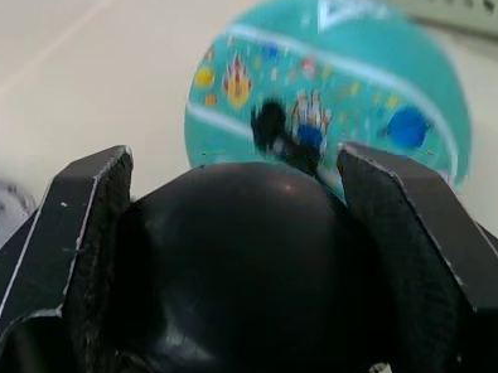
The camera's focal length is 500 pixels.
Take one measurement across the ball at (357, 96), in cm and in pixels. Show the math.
True span ≈ 15.7 cm
Edge pixels: (199, 65), (468, 118)
Span in the image = √((468 − 199)² + (118 − 65)²) = 274 px
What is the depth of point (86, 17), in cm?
62.6
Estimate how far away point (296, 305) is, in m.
0.068
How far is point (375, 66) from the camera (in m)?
0.253
